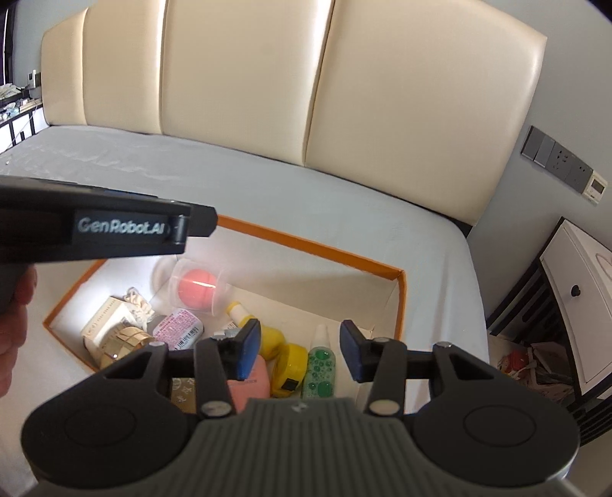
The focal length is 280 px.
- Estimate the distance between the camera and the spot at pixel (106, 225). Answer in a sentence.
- It's 7.0cm away.
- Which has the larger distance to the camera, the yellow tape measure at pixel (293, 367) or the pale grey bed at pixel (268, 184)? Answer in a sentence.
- It would be the pale grey bed.
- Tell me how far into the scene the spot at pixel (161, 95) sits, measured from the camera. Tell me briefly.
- About 68.5cm.
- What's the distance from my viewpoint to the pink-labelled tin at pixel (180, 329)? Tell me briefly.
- Estimated at 27.9cm.
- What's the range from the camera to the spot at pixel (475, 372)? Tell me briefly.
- 6.8cm or so.
